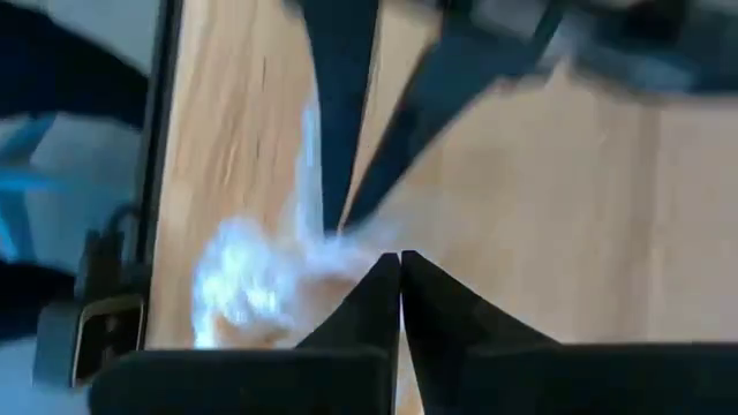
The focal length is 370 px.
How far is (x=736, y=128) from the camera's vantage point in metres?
0.224

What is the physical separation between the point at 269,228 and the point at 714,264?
0.274m

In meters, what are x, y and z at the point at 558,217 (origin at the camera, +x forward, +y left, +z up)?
(0.231, -0.119, -0.005)

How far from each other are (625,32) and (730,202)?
0.192 m

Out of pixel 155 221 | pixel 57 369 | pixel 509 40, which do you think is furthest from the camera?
pixel 155 221

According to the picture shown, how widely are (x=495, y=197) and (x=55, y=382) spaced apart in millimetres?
272

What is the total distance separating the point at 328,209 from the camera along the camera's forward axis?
0.434ft

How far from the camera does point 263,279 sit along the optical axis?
24.7cm

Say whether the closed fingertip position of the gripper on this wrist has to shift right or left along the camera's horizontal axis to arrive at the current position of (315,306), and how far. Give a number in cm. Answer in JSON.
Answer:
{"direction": "left", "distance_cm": 4.4}

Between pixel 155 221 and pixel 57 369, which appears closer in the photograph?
pixel 57 369

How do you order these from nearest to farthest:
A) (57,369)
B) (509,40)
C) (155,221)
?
(509,40)
(57,369)
(155,221)

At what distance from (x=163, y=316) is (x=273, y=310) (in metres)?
0.078

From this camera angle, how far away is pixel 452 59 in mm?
104

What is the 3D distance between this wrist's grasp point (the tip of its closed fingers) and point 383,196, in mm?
31

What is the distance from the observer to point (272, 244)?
0.248 metres

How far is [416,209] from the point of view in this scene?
240mm

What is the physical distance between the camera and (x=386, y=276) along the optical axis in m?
0.086

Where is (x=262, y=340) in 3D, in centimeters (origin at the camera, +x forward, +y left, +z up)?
(24.4, 6.9, -8.6)

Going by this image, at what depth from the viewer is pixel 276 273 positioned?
9.71 inches

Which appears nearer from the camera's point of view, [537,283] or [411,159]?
[411,159]

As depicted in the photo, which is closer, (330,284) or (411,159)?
(411,159)

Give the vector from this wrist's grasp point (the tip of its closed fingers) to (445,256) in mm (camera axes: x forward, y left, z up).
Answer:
(127, -39, -12)

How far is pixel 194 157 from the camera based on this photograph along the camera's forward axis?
0.852 feet

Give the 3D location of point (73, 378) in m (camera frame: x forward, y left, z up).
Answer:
(0.199, 0.158, -0.091)

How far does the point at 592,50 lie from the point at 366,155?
0.153m

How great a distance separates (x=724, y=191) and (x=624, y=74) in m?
0.185

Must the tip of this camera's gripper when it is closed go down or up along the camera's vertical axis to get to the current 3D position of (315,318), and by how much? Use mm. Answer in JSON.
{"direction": "down", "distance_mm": 53}
